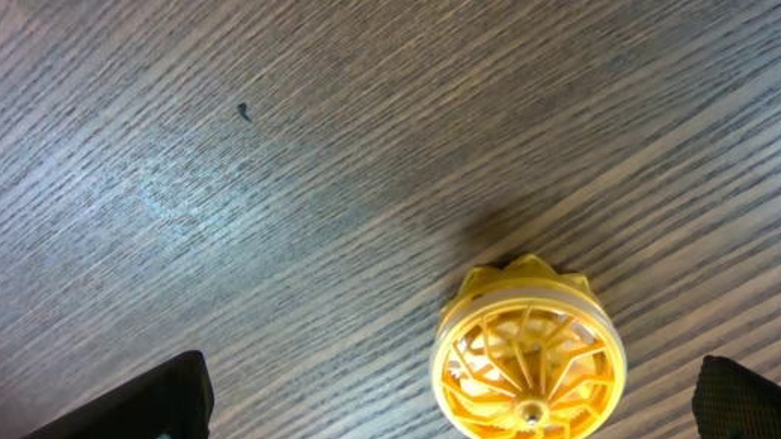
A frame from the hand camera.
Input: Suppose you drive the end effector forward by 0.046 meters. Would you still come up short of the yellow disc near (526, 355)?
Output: no
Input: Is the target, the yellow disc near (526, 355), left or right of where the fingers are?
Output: right
